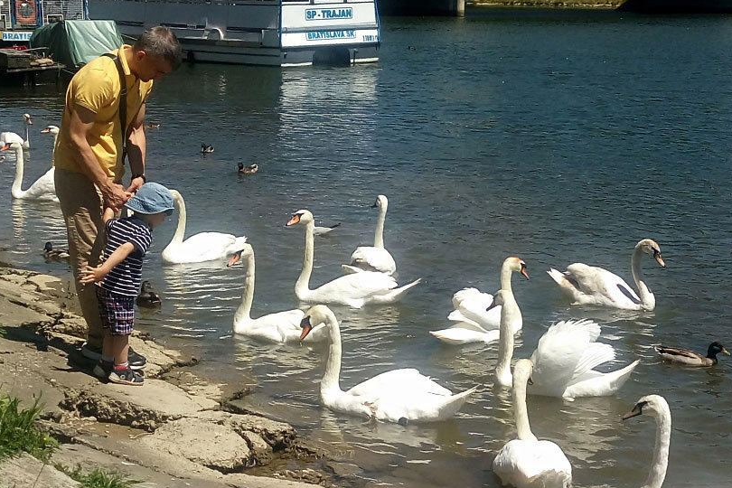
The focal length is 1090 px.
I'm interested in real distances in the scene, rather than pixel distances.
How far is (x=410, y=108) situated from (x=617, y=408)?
18717 millimetres

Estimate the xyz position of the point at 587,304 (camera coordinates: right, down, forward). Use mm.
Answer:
(2174, 590, 10803)

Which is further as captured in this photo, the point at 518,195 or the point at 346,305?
the point at 518,195

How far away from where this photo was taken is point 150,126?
21.0m

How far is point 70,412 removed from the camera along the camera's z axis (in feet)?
20.6

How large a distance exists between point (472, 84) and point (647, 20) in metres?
33.6

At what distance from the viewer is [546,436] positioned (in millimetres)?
7675

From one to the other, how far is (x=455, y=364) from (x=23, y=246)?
18.9ft

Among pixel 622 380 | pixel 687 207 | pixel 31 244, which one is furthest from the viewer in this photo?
pixel 687 207

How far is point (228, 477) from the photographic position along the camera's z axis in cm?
590

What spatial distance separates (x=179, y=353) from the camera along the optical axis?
8741 millimetres

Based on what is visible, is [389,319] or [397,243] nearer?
[389,319]

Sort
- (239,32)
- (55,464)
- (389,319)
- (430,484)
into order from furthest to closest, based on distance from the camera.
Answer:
(239,32) > (389,319) > (430,484) > (55,464)

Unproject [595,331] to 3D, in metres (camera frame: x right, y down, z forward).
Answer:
(1.74, 0.66, 8.36)

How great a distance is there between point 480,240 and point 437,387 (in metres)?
5.76

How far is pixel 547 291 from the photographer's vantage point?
11.4m

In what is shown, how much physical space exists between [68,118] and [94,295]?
1.13 m

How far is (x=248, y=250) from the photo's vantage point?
10142mm

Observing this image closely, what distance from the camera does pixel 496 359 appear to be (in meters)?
9.39

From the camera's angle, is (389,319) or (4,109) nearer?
(389,319)

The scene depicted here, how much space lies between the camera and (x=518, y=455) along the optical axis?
651cm

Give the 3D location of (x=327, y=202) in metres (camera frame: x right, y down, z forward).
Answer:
(-0.55, -0.59, 15.62)

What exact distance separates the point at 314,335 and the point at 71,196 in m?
3.14
